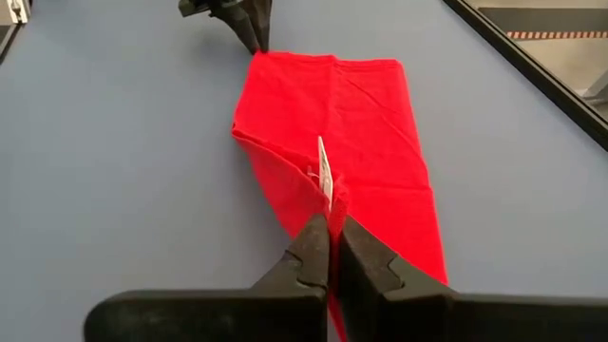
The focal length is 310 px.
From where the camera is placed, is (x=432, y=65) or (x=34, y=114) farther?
(x=432, y=65)

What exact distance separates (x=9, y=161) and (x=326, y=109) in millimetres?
336

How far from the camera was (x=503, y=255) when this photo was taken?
0.286 meters

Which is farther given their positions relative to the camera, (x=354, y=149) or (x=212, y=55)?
(x=212, y=55)

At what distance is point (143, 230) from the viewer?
27.5 centimetres

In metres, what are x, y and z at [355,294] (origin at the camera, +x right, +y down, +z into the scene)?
(0.012, 0.030, 0.076)

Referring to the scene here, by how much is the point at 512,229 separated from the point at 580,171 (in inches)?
5.47

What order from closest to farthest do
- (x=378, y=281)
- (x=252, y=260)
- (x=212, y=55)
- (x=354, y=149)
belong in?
(x=378, y=281) → (x=252, y=260) → (x=354, y=149) → (x=212, y=55)

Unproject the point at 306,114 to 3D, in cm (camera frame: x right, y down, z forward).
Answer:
(0.0, -6.8, 36.2)

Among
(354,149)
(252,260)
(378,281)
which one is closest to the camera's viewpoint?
(378,281)

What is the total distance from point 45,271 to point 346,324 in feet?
0.917

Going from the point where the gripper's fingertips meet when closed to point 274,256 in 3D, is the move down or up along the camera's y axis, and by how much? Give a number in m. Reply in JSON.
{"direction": "down", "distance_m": 0.055}

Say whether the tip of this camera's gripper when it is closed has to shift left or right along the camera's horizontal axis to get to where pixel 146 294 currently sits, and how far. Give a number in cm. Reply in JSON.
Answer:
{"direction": "left", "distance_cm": 2.9}

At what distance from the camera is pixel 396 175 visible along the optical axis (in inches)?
12.71

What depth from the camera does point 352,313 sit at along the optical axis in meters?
0.079

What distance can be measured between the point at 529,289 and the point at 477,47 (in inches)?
15.79

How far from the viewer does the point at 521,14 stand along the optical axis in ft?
8.332

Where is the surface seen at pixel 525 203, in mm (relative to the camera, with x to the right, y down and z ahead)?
(233, 33, 323)

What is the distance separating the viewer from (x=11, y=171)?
0.987 ft

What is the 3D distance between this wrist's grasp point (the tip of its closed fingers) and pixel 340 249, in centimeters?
2.3

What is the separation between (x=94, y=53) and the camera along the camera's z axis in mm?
419

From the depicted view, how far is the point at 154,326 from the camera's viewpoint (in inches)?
1.39

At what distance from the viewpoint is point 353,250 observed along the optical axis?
0.252 feet

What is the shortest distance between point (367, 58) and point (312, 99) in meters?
0.145

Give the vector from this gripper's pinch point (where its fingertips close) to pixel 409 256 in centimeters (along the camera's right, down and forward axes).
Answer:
(8.1, 5.6, 16.3)

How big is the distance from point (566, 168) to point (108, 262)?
48.8 centimetres

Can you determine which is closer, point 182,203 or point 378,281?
point 378,281
